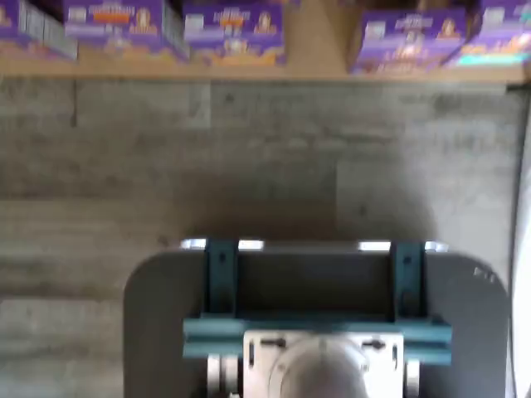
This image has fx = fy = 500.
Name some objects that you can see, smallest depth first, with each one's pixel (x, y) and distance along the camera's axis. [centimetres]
purple snack box: [396, 41], 67.3 cm
purple snack box: [252, 33], 68.5 cm
purple snack box: [503, 37], 68.6 cm
purple snack box: [129, 29], 69.5 cm
purple snack box: [26, 31], 73.3 cm
wooden shelf: [319, 32], 86.6 cm

